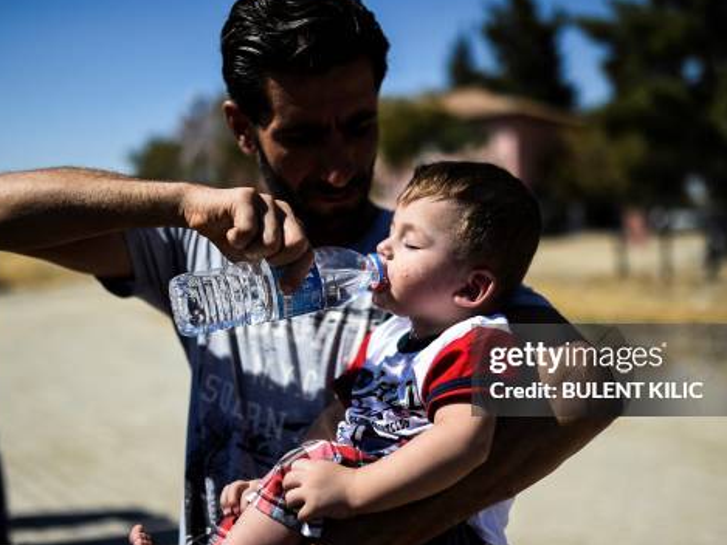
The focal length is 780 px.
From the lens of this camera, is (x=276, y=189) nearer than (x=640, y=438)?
Yes

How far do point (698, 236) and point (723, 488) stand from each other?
144 feet

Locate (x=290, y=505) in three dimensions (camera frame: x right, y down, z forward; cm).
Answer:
(-14, 44, 147)

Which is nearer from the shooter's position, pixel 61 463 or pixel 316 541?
pixel 316 541

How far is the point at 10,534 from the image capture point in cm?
562

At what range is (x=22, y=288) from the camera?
87.5 feet

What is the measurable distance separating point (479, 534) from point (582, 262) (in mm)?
28026

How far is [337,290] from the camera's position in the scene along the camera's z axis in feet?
6.73

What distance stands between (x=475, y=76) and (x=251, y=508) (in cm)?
7269

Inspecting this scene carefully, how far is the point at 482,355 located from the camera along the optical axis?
148cm

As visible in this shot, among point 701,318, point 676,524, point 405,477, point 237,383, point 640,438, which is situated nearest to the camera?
point 405,477

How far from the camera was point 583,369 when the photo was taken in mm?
1448

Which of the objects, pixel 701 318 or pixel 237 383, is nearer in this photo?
pixel 237 383

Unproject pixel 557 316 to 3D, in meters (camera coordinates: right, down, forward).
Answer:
(0.41, 0.09, 1.61)

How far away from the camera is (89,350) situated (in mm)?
13736

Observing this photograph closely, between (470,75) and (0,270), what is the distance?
48701 millimetres

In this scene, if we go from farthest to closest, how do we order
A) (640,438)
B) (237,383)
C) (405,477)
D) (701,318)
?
1. (701,318)
2. (640,438)
3. (237,383)
4. (405,477)

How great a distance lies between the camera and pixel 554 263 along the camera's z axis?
28.0m

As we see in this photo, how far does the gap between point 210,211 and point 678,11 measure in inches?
1100

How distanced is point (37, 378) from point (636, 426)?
8392 millimetres

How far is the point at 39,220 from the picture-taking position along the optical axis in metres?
1.61

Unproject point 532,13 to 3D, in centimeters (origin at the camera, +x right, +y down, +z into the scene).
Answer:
(1392, -2139, 6329)

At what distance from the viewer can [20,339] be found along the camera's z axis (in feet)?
50.0
